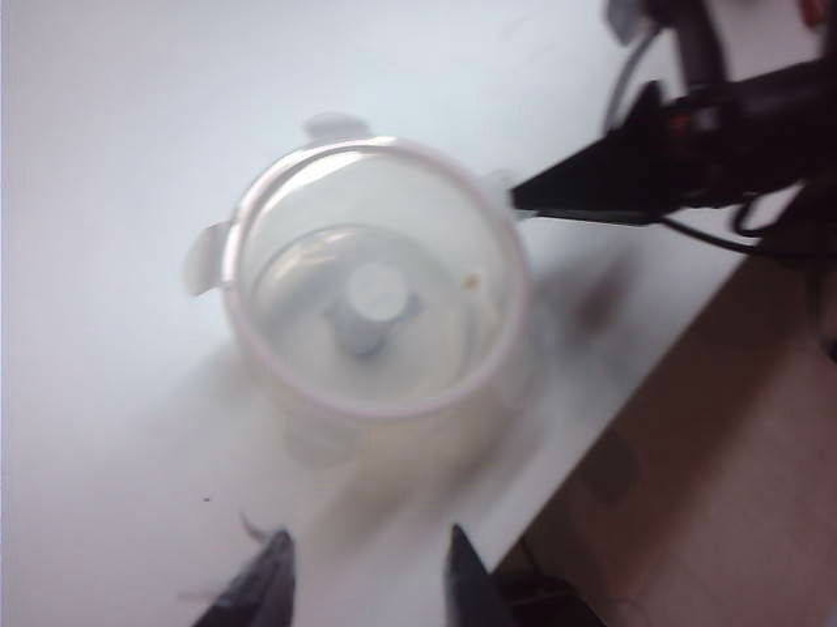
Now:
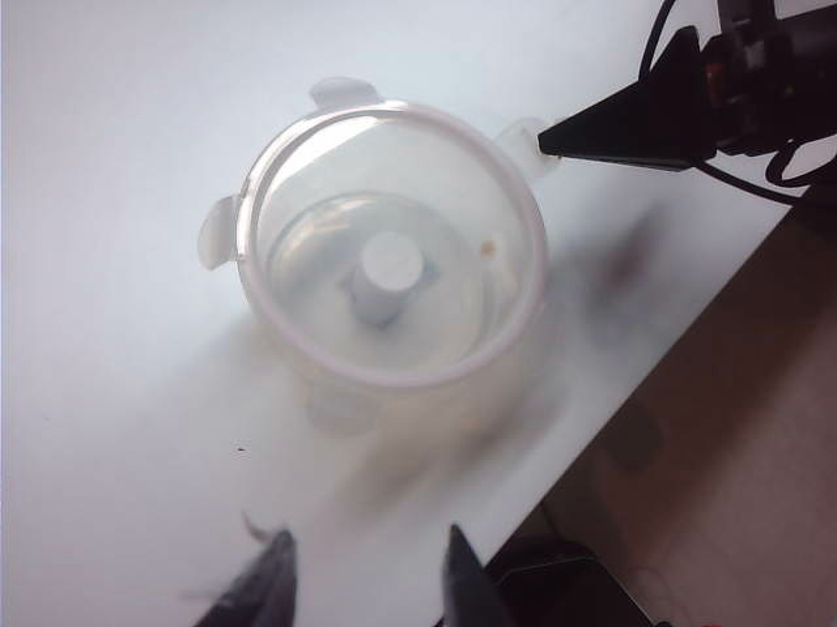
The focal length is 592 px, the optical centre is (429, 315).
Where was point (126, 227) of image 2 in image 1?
[111, 255]
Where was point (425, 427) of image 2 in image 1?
[406, 458]
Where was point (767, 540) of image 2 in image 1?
[744, 572]
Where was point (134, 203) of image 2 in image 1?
[120, 231]
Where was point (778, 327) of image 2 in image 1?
[753, 360]
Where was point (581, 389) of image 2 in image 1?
[560, 421]
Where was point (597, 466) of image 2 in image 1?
[576, 498]
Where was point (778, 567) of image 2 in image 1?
[755, 600]
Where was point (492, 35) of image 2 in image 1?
[476, 76]
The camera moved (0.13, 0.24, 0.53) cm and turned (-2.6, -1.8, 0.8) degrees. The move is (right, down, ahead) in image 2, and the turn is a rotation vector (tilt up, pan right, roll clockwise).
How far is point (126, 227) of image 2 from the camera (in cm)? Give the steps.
Match in image 1: (111, 255)
Lens distortion: small
With the camera's turn undone = (111, 255) rotated by (2.6, 1.8, -0.8) degrees = (132, 233)
Disparity in x = 132 - 126 = 6 px, too small to triangulate
Depth ≈ 34.8 cm
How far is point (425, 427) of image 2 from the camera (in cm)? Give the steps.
Match in image 1: (406, 458)
Lens distortion: small
With the camera's turn undone = (406, 458) rotated by (2.6, 1.8, -0.8) degrees = (427, 430)
Disparity in y = 430 - 427 = 3 px, too small to triangulate
Depth ≈ 35.3 cm
